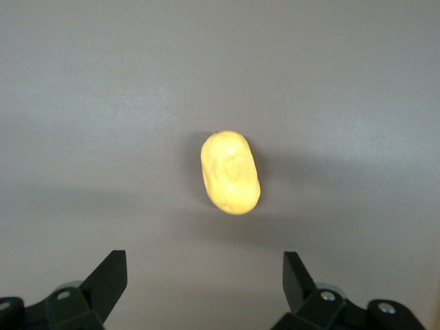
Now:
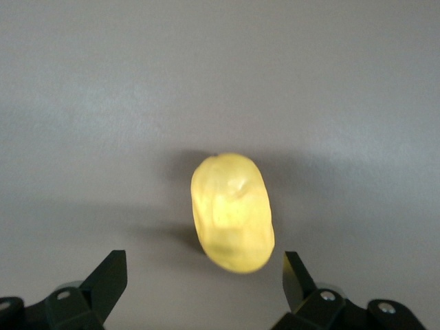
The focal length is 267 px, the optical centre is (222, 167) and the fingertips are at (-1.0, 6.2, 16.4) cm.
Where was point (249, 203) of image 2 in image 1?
[240, 163]
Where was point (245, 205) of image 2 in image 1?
[236, 164]
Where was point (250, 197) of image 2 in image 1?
[240, 159]
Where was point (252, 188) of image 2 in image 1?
[241, 152]
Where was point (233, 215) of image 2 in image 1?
[229, 171]
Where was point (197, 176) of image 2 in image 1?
[204, 147]
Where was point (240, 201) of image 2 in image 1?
[234, 161]
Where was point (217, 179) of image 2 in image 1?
[217, 147]
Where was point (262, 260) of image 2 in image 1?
[252, 204]
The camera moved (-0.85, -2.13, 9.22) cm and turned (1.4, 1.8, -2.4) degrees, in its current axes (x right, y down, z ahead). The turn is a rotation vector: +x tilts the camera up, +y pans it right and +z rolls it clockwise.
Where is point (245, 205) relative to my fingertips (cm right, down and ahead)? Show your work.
Same point in image 1: (236, 164)
Lens distortion: small
With the camera's turn undone = (236, 164) rotated by (-1.4, -1.8, 2.4) degrees = (228, 171)
Parallax in y = 171 - 205 = -34 px
Pixels from centre = 171 - 167 = 4 px
Depth = (focal length · move down - pixels from centre · move ahead) / parallax = (267 · (-2.13) - 4 · 9.22) / (-34) = (-568.71 - 36.88) / (-34) = -605.59 / (-34) = 17.8 cm
Right of the camera = (x - centre x) · depth / focal length = (245 - 222) · 17.8 / 267 = 1.5 cm
Down from the camera = (y - centre y) · depth / focal length = (205 - 167) · 17.8 / 267 = 2.5 cm
Offset = (right, down, depth) - fingertips = (1.5, 2.5, 17.8) - (-1.0, 6.2, 16.4) = (2.5, -3.7, 1.4) cm
Between the fingers? no
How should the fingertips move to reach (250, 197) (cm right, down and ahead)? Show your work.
Same point in image 1: (240, 159)
Lens distortion: small
With the camera's turn undone = (240, 159) rotated by (-1.4, -1.8, 2.4) degrees = (232, 166)
Parallax in y = 166 - 197 = -31 px
Pixels from centre = 166 - 167 = -1 px
Depth = (focal length · move down - pixels from centre · move ahead) / parallax = (267 · (-2.13) - (-1) · 9.22) / (-31) = (-568.71 - (-9.22)) / (-31) = -559.49 / (-31) = 18.0 cm
Right of the camera = (x - centre x) · depth / focal length = (250 - 222) · 18.0 / 267 = 1.9 cm
Down from the camera = (y - centre y) · depth / focal length = (197 - 167) · 18.0 / 267 = 2.0 cm
Offset = (right, down, depth) - fingertips = (1.9, 2.0, 18.0) - (-1.0, 6.2, 16.4) = (2.9, -4.2, 1.6) cm
Between the fingers? no
